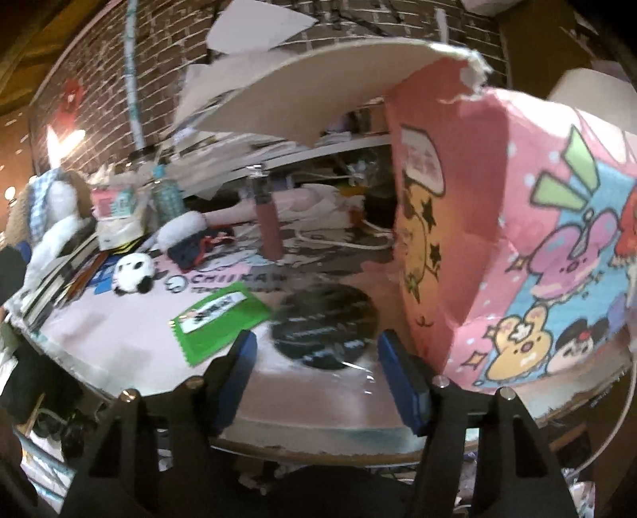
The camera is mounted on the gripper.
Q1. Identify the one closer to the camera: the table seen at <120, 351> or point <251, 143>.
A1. the table seen at <120, 351>

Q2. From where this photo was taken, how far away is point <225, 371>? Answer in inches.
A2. ~3.2 in

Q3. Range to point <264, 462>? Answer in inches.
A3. ~4.0 in

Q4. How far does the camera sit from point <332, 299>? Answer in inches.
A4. ~6.0 in

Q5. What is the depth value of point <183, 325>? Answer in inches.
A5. ~6.7 in

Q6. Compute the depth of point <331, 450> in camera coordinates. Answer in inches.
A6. ~3.7 in

